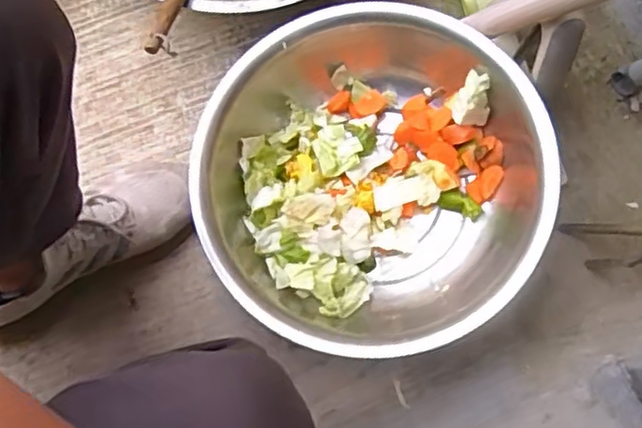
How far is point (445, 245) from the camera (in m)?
0.60
